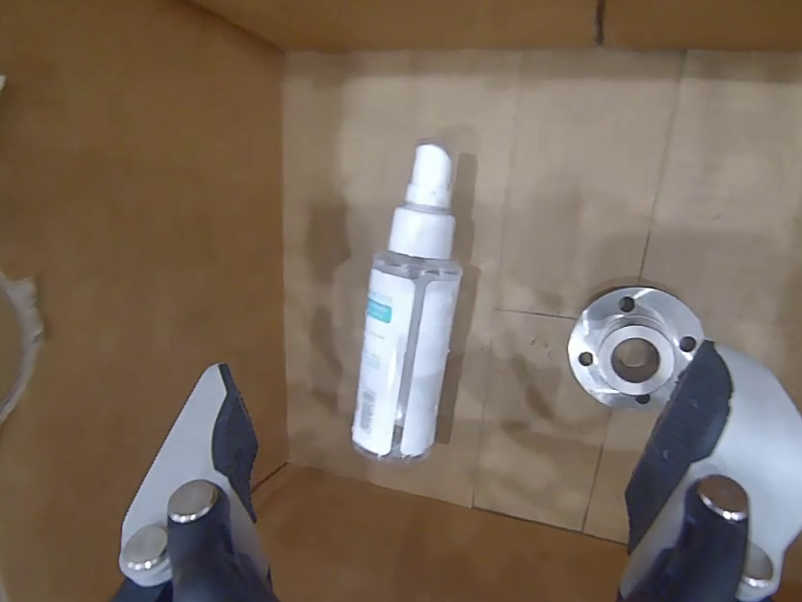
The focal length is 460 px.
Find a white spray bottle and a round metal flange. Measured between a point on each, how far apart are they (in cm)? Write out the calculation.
White spray bottle: pixel (413, 281), depth ≈ 17.8 cm
Round metal flange: pixel (634, 340), depth ≈ 19.5 cm
Offset in the image plane ≈ 9.5 cm
Depth offset = 19.5 - 17.8 = 1.7 cm
Distance = √(offset in the image plane² + depth offset²) = √(9.5² + 1.7²) = 9.7 cm
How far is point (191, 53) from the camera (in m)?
0.167
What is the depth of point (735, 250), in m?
0.179
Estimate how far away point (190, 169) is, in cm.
17.7
